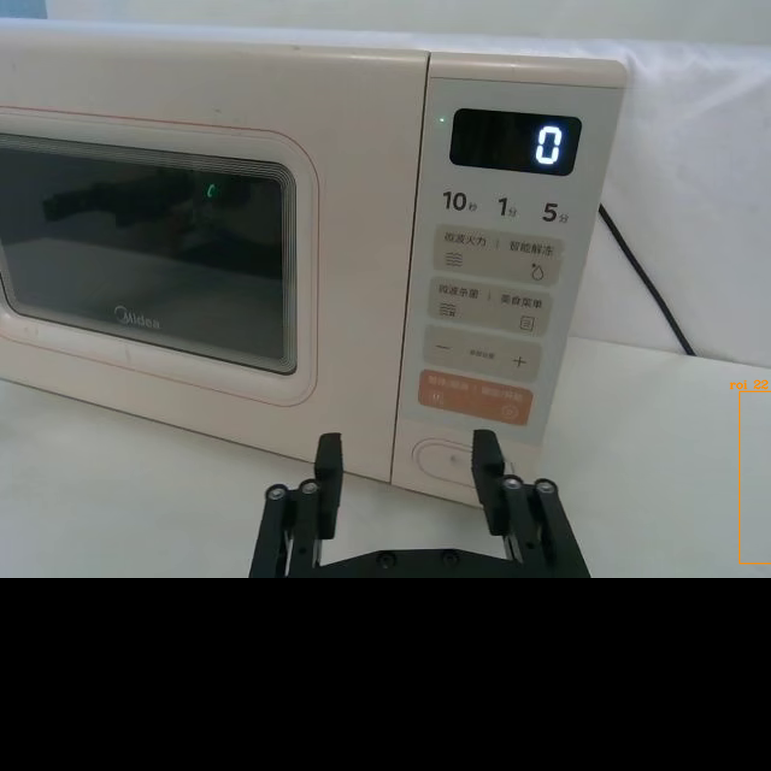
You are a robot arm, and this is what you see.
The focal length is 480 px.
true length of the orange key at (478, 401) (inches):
2
